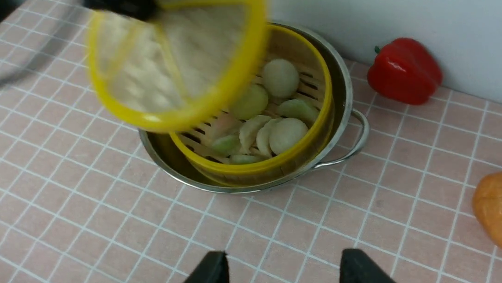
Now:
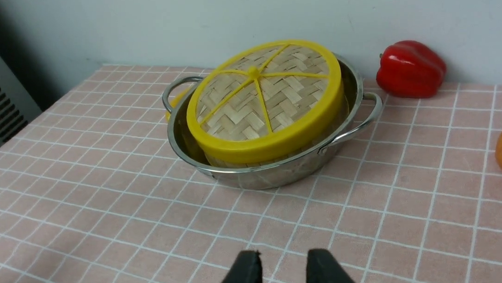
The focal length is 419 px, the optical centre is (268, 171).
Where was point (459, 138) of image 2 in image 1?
[440, 163]
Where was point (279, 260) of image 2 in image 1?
[252, 280]
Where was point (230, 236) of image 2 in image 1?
[203, 245]
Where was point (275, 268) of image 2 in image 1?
out of view
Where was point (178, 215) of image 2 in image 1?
[148, 210]
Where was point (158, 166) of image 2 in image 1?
[125, 142]
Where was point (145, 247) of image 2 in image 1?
[114, 244]
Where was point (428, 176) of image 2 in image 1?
[404, 204]
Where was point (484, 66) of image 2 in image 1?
[481, 80]
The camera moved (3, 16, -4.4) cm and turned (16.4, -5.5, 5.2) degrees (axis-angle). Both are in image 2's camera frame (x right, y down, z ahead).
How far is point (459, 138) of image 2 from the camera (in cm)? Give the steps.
Match in image 1: (440, 163)
Lens distortion: small
Corrected for the turn = (440, 163) rotated by (-16.4, 5.5, -5.2) degrees = (500, 269)
Shift in y = 269 - 138 = 131 px
Pixels from centre = 269 - 171 = 98 px
Depth = (focal length * move down - pixels from centre * move ahead) / shift = (419 * 16 - 98 * (-4.4)) / 131 = (6704 - (-431.2)) / 131 = 7135.2 / 131 = 54.5 cm
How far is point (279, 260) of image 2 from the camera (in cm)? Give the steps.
Match in image 1: (252, 280)
Lens distortion: small
Corrected for the turn = (252, 280) rotated by (-16.4, 5.5, -5.2) degrees = (310, 422)
Shift in y = 422 - 260 = 162 px
Pixels from centre = 422 - 171 = 251 px
Depth = (focal length * move down - pixels from centre * move ahead) / shift = (419 * 16 - 251 * (-4.4)) / 162 = (6704 - (-1104.4)) / 162 = 7808.4 / 162 = 48.2 cm
